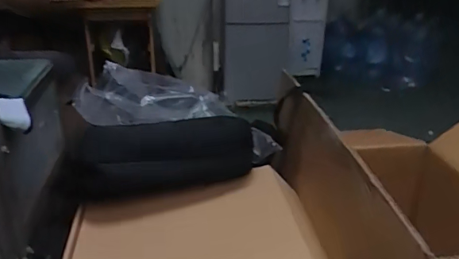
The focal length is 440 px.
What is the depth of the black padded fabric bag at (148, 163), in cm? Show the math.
Edges: (70, 164), (253, 151)
Real span ~ 30.1 cm
Span in pixels = sqrt((253 - 70)**2 + (164 - 151)**2) = 183 px
Depth = focal length * real span / span in pixels = 440 * 30.1 / 183 = 72.4 cm
